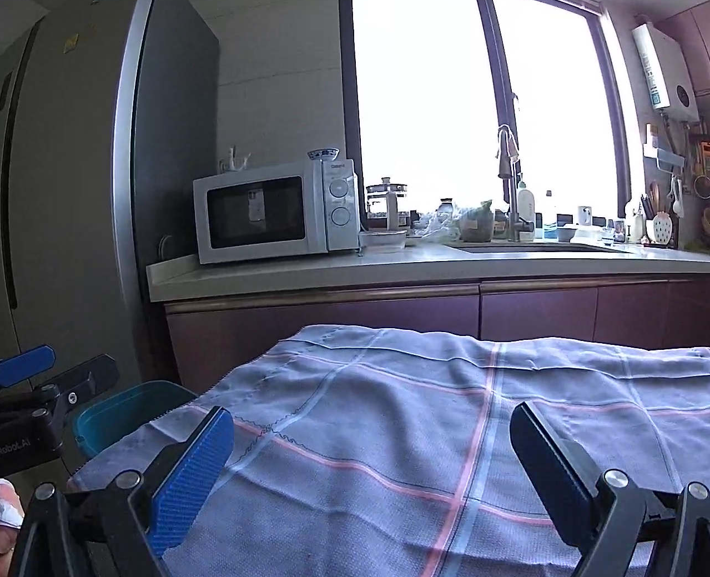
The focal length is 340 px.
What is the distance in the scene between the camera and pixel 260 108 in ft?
3.80

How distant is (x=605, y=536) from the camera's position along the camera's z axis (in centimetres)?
3.9

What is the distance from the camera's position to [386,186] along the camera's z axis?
1143mm

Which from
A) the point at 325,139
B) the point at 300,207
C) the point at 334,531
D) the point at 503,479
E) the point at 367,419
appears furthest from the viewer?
the point at 325,139

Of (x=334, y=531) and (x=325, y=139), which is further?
(x=325, y=139)

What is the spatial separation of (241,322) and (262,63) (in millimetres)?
1069

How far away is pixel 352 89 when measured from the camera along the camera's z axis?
4.136 ft

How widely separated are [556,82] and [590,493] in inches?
73.81

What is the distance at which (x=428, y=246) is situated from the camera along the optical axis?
40.15 inches

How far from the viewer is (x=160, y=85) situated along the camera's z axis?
2.344 feet

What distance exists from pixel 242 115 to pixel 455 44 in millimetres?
996

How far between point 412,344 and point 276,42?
1.34 meters

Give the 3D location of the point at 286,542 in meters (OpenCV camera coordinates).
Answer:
(-0.043, 0.149, 0.157)

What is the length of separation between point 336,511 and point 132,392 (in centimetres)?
46.8

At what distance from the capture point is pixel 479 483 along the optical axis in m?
0.20

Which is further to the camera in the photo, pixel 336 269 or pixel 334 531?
pixel 336 269

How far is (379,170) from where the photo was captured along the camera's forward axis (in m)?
1.34

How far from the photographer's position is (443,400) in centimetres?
31.2

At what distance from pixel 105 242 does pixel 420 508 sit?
757 mm

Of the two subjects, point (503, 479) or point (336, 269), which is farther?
point (336, 269)

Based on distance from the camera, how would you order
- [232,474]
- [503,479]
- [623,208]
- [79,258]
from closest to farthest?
[503,479]
[232,474]
[79,258]
[623,208]

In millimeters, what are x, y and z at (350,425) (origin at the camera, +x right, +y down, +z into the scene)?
(-5, 122, 286)

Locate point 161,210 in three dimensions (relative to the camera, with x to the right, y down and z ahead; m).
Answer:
(-0.519, -0.216, 0.792)
